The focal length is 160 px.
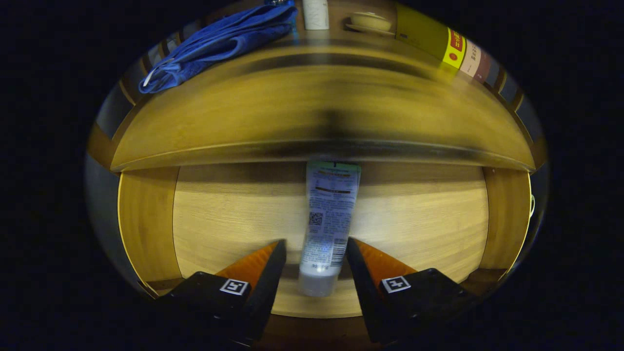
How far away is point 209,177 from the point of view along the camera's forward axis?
0.552 ft

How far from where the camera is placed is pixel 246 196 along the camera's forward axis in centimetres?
16.1

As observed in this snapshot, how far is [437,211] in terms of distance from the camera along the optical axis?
5.80 inches

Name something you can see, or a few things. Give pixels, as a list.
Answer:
- pale container (316, 13)

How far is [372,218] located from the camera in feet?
0.495

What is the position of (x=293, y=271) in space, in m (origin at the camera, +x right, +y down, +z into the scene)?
(-0.025, 0.109, 0.144)

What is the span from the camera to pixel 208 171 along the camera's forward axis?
170 millimetres

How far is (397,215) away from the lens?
15.0 centimetres

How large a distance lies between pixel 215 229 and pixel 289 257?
0.312ft

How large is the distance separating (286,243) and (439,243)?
0.183 m

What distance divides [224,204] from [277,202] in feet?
0.212

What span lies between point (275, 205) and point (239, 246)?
7.0 cm

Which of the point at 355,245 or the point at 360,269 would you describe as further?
the point at 355,245

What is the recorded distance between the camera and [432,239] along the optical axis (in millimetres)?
141

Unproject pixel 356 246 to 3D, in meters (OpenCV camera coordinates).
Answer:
(0.036, 0.066, 0.128)

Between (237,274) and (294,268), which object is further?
(294,268)

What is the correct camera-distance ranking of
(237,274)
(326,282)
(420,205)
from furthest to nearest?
(420,205) > (326,282) > (237,274)

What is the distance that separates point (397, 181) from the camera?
0.157 m
